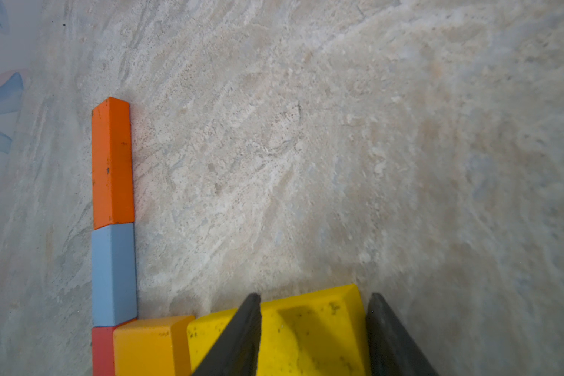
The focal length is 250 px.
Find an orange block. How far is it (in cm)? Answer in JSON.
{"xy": [113, 200], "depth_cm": 17.1}
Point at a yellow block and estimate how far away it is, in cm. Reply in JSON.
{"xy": [151, 342], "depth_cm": 13.7}
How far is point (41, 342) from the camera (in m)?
0.24
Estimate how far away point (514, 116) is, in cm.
8.2
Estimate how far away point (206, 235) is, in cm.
14.4
